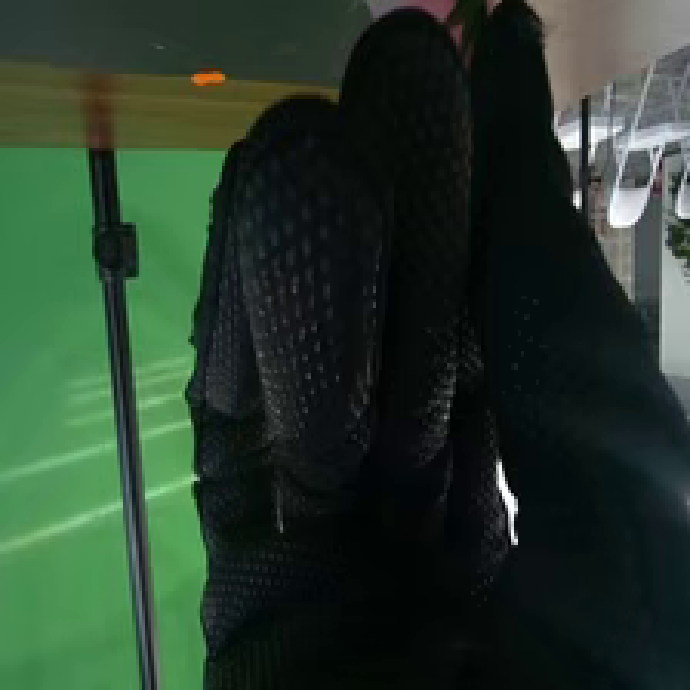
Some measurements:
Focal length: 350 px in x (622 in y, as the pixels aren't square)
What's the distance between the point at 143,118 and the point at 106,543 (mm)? 1081 millimeters
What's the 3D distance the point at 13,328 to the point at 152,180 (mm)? 420 millimeters
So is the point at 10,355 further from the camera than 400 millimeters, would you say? yes
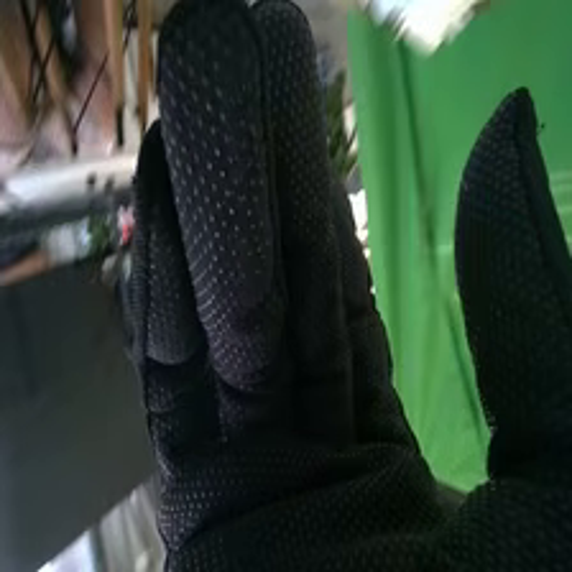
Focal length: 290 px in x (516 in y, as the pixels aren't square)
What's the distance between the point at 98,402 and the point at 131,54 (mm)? 607 millimeters
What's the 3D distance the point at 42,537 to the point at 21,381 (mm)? 176 millimeters
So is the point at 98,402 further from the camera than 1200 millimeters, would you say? no
